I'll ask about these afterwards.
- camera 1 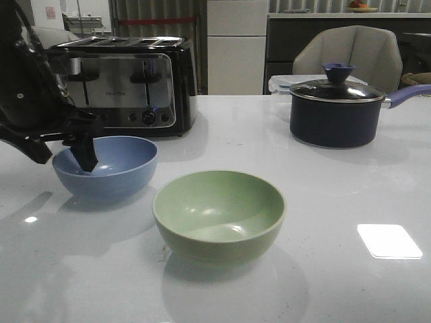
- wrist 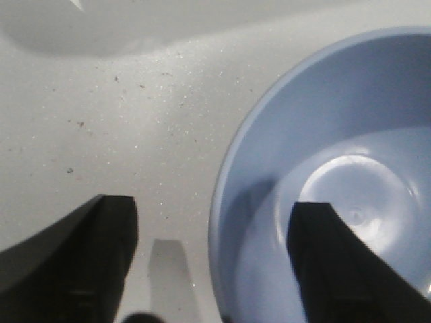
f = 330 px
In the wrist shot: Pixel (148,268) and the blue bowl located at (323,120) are 10.7 centimetres apart.
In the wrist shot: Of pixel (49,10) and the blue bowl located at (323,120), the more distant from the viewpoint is pixel (49,10).
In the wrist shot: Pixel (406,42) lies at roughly 11.3 centimetres from the camera.
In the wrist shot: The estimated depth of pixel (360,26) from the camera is 16.8 centimetres.
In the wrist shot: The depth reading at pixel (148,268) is 15.9 centimetres.
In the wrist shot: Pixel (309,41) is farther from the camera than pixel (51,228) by 8.3 centimetres.
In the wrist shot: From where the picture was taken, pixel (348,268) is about 8.0 centimetres away.
